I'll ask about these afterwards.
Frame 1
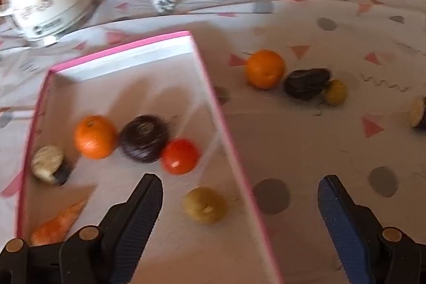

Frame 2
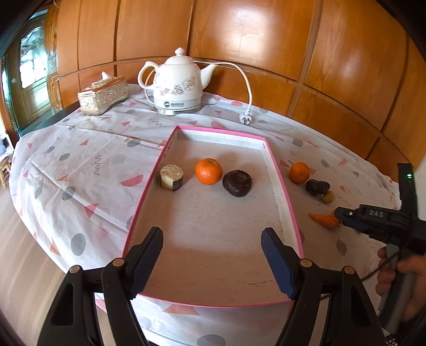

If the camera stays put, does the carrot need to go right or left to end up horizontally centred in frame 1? Right.
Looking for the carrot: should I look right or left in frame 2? Right.
